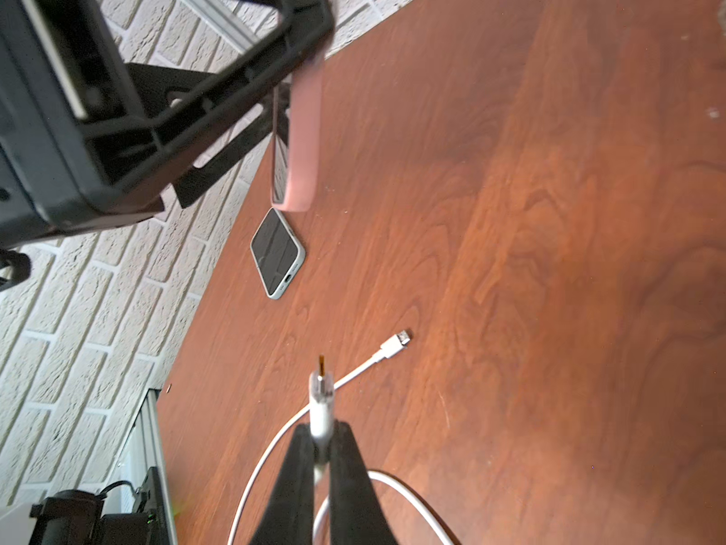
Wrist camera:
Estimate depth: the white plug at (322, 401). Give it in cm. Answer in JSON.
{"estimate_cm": 8.3}
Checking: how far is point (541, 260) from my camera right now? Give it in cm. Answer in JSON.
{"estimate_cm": 19.1}
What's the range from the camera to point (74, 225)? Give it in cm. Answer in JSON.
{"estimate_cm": 6.4}
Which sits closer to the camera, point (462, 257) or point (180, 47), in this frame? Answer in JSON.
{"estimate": "point (462, 257)"}
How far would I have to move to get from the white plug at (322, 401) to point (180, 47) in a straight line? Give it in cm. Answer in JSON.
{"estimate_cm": 74.0}
